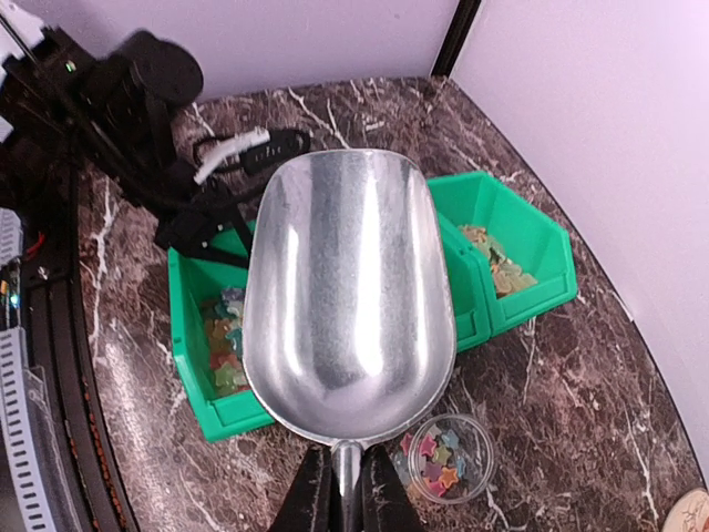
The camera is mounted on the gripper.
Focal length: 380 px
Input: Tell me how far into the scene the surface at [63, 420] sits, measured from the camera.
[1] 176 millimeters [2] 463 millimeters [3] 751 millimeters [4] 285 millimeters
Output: 4
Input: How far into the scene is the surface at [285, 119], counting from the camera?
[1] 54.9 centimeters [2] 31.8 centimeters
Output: 1
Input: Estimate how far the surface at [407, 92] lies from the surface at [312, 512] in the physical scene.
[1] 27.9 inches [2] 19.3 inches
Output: 1
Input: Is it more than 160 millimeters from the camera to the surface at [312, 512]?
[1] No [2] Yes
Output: 1
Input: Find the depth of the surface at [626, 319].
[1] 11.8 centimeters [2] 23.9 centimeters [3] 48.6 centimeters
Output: 3
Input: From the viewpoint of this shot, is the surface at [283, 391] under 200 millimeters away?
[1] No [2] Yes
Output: 2
